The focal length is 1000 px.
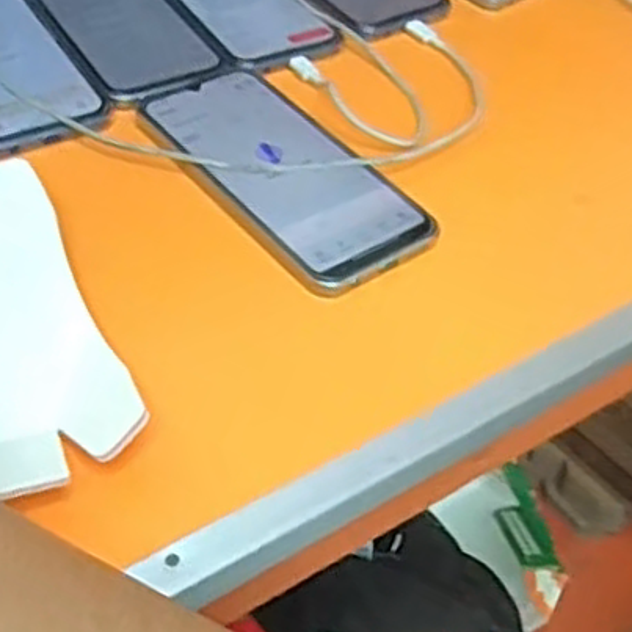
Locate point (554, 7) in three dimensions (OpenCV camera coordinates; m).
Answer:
(0.162, -0.211, 0.684)

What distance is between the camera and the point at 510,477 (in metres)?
1.134

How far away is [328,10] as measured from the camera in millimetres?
648

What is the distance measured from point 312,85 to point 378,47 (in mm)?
69

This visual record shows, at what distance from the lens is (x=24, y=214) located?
46.3cm

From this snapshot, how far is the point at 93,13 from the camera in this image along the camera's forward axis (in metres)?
0.605

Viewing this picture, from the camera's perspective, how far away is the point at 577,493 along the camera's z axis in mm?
1166

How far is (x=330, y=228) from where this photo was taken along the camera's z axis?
493 millimetres

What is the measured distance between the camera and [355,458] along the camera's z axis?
410 mm

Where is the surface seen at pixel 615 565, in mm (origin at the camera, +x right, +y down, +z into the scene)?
(323, 268, 1140)

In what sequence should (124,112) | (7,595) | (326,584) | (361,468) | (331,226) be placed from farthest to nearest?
(326,584) → (124,112) → (331,226) → (361,468) → (7,595)

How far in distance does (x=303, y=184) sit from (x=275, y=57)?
4.99 inches

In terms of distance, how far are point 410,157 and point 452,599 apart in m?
0.524

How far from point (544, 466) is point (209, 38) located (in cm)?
76.3

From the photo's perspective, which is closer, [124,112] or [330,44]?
[124,112]

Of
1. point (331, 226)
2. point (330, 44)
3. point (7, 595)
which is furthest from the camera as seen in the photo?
point (330, 44)

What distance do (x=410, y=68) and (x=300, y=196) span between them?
0.156m

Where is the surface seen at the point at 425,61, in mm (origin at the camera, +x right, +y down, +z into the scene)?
(68, -158, 618)

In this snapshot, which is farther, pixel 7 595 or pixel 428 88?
pixel 428 88

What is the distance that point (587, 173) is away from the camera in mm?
571

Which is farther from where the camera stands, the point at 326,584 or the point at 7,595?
the point at 326,584

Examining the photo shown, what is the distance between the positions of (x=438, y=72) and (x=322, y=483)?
31.0 centimetres

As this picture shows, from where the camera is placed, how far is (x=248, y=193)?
504 millimetres
